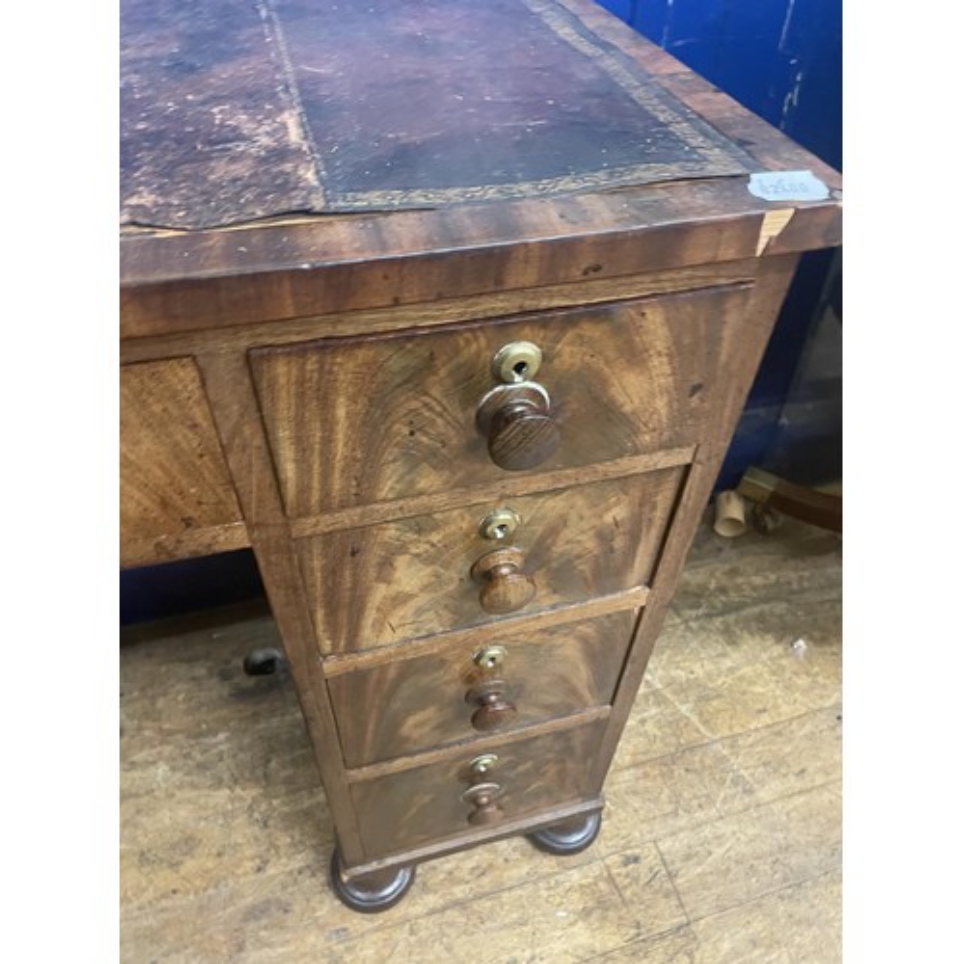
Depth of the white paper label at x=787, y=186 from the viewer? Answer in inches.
30.2 inches

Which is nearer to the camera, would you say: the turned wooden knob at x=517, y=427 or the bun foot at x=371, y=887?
The turned wooden knob

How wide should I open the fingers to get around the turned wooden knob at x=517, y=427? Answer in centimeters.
4.1 centimeters

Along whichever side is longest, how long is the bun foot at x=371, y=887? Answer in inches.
3.0 inches

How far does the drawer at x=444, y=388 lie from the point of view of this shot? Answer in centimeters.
77.8 centimeters

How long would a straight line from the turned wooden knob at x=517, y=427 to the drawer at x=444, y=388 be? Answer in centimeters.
5.0 centimeters

